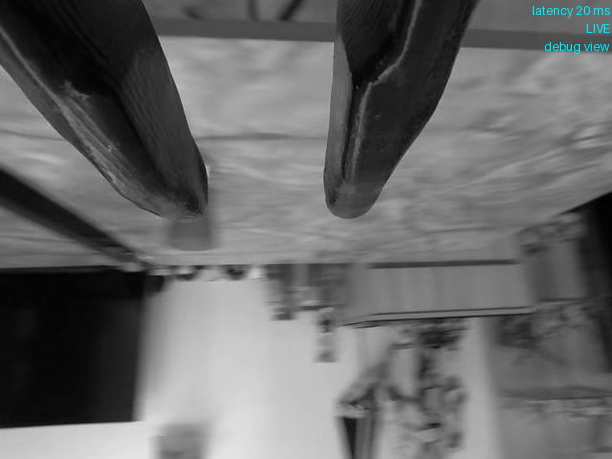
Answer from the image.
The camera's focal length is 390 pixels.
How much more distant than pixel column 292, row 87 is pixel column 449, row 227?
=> 49.2 cm.
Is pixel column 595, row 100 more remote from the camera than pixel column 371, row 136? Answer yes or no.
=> Yes.
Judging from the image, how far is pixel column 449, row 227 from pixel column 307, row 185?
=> 41.6 cm.
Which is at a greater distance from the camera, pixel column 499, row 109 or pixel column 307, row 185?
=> Pixel column 307, row 185.
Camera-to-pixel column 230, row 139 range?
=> 39.2 cm.
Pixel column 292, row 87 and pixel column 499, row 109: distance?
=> 19.7 cm.
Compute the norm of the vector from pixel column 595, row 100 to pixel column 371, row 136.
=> 40.2 cm.
